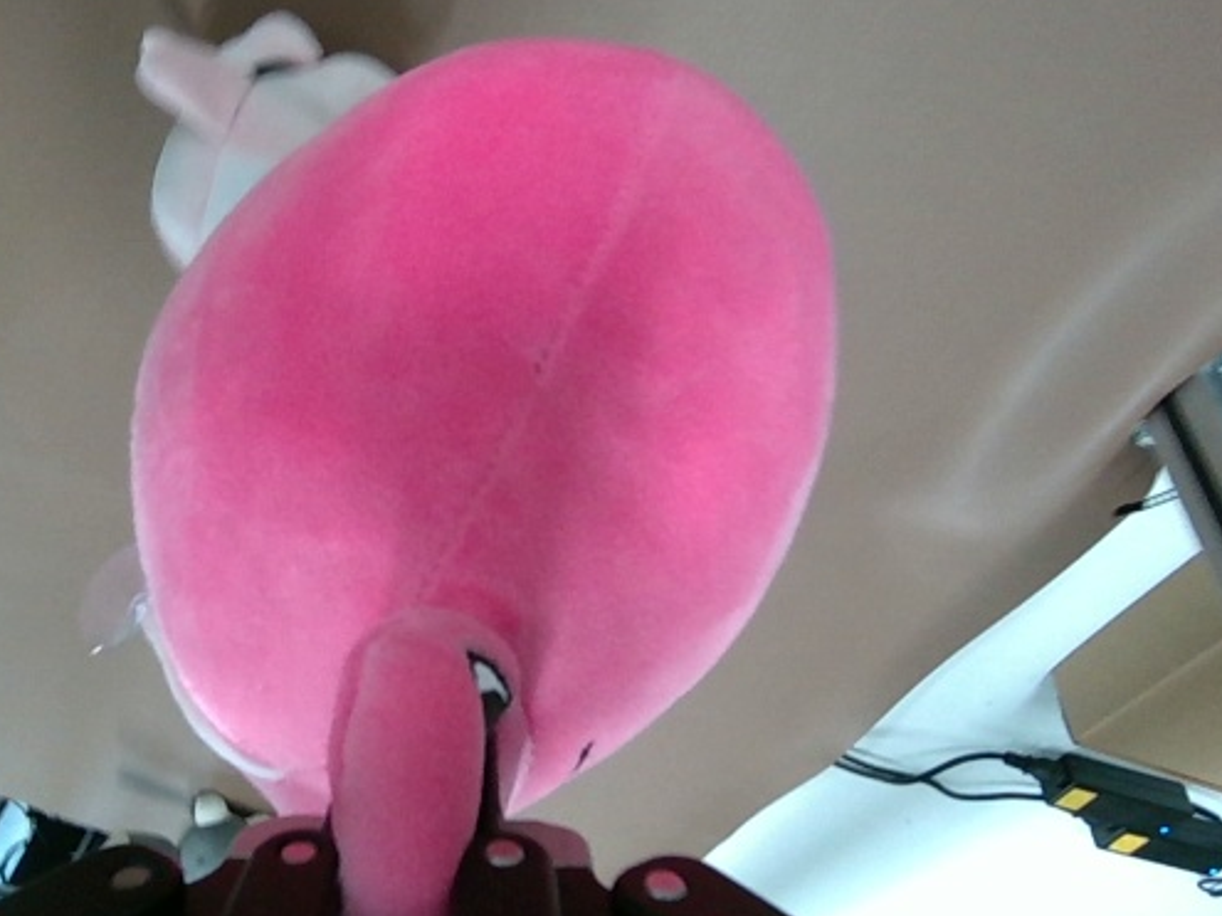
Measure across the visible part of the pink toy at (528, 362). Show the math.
Real size ≈ 15.0 cm
Endpoints: (234, 759), (730, 91)
Apparent size = √((730 − 234)² + (759 − 91)²) = 832 px
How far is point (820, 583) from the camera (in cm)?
72.9
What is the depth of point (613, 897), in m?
0.12
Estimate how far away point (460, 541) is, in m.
0.14
